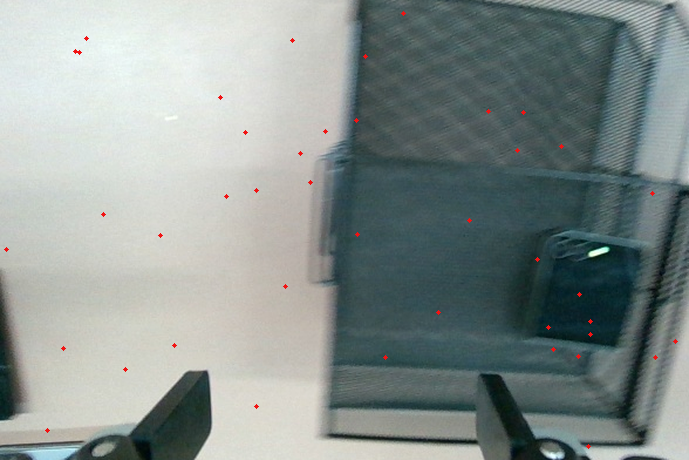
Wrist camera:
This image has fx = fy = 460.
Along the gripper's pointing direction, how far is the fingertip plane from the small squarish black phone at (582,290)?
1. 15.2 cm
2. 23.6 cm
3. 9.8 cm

1.

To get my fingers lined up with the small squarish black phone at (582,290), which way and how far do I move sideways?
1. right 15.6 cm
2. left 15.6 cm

1.

